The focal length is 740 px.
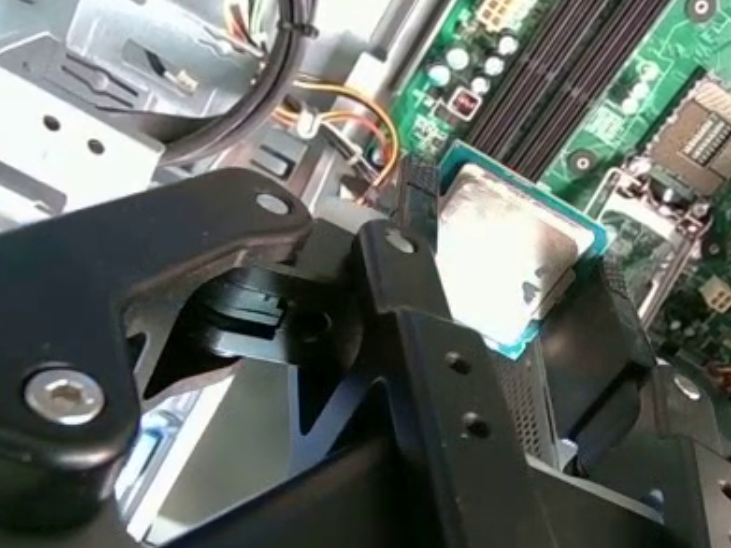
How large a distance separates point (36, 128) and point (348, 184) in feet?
0.444

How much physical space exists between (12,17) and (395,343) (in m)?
0.242

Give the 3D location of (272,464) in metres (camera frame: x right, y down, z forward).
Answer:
(-0.036, 0.076, 0.297)

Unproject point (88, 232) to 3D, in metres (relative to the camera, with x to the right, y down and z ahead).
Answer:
(-0.033, -0.005, 0.092)

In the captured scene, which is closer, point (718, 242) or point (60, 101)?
point (60, 101)

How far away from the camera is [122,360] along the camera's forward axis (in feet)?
0.251

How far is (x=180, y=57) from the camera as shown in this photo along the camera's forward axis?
0.868 feet

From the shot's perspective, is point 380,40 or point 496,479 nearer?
point 496,479

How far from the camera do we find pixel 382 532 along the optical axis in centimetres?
7.2

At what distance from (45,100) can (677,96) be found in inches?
9.11

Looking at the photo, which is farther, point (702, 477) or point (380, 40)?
point (380, 40)

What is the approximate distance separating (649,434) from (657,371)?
17 millimetres

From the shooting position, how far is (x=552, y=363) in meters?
0.145

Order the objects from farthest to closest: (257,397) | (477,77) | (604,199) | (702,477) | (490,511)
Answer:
(257,397) > (604,199) > (477,77) > (702,477) > (490,511)

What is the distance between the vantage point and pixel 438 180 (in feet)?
0.483

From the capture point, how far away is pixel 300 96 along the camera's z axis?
0.301 metres

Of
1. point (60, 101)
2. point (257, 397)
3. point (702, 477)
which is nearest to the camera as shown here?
point (702, 477)

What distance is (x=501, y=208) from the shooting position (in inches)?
5.85

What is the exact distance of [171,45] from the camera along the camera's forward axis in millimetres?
263

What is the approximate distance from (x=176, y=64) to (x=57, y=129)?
103 millimetres

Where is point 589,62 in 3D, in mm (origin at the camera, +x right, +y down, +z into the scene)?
(88, -83, 285)

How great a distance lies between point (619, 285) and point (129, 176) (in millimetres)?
110

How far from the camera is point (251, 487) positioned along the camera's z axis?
0.281 m
